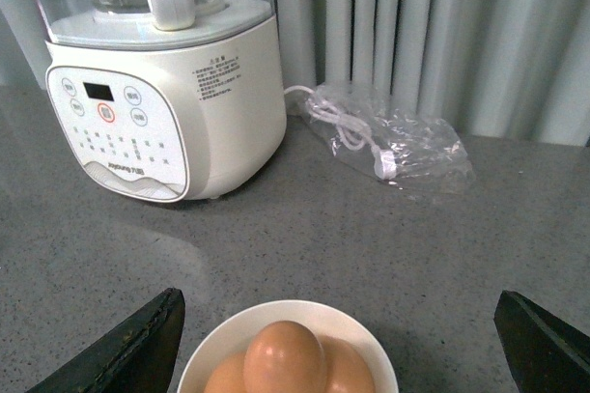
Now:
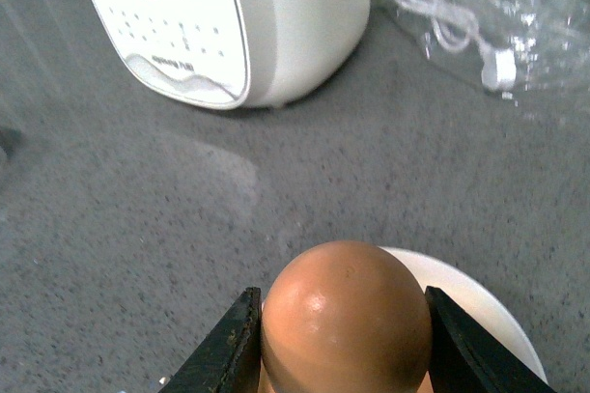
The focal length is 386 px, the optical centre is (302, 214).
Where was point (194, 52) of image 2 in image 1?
[144, 160]
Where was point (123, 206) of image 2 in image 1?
[79, 287]
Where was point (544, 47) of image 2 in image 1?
[413, 148]
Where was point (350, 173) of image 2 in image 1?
[272, 249]
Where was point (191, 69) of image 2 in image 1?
[142, 173]
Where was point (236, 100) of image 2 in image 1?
[178, 196]
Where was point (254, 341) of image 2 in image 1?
on the gripper
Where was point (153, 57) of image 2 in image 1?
[109, 164]
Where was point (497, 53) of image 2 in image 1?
[381, 152]
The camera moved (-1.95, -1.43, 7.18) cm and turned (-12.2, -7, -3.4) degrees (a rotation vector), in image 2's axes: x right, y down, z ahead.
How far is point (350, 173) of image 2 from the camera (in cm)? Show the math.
Match in image 1: (272, 249)
Lens distortion: small
Without the rotation = (272, 249) rotated by (12.2, 7, 3.4) degrees = (320, 166)
Shift in x = 320 - 350 = -30 px
Pixels from centre = 320 - 302 = 18 px
Depth = (focal length · move right - pixels from centre · move ahead) / shift = (386 · (-1.95) - 18 · 7.18) / (-30) = (-752.7 - 129.24) / (-30) = -881.94 / (-30) = 29.4 cm
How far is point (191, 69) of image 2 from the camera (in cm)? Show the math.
Match in image 1: (142, 173)
Lens distortion: small
Without the rotation = (142, 173) rotated by (12.2, 7, 3.4) degrees = (194, 82)
Shift in y = 82 - 69 = 13 px
Pixels from centre = 82 - 214 = -132 px
Depth = (focal length · move down - pixels from centre · move ahead) / shift = (386 · (-1.43) - (-132) · 7.18) / 13 = (-551.98 - (-947.76)) / 13 = 395.78 / 13 = 30.4 cm
